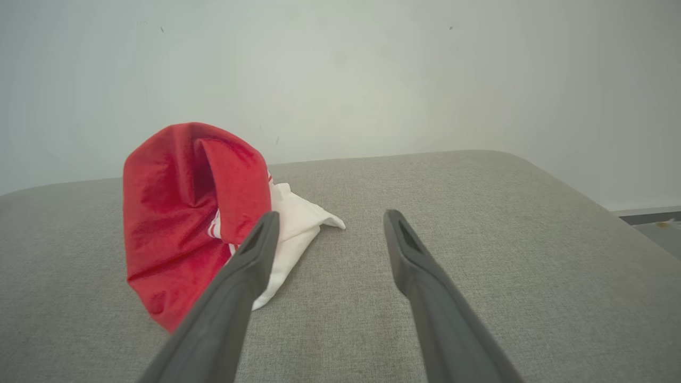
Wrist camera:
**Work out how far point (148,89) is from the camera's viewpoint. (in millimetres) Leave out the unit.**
553

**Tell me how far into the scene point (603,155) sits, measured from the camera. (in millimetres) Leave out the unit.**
638

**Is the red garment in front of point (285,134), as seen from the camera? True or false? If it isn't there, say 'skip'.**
true

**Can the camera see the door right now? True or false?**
false

